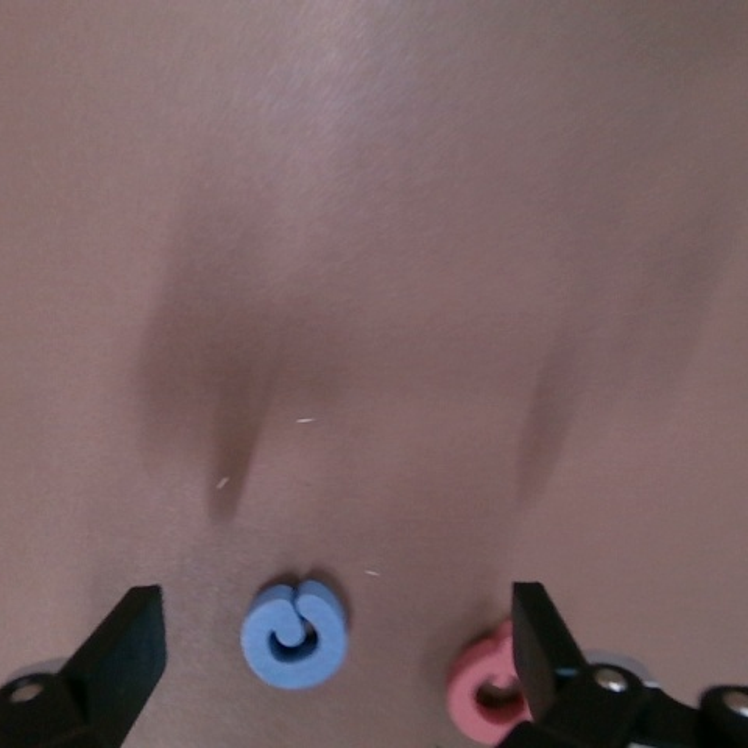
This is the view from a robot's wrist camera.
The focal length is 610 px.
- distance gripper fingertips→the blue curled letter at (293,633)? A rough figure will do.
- 3 centimetres from the fingertips.
